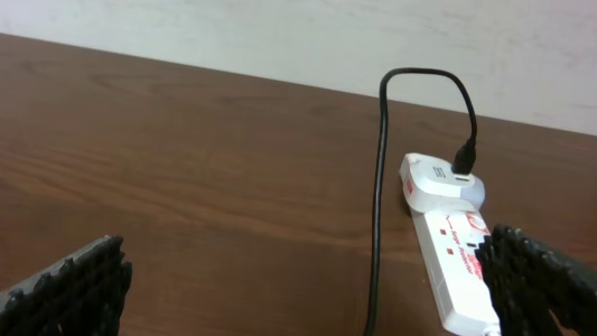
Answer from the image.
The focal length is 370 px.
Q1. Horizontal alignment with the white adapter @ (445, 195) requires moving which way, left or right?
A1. right

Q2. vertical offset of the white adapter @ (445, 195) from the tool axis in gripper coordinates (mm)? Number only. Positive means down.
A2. 117

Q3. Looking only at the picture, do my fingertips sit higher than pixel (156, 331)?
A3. yes

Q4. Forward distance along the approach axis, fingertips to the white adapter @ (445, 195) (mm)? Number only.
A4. 204

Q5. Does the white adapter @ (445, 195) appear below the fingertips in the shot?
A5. no

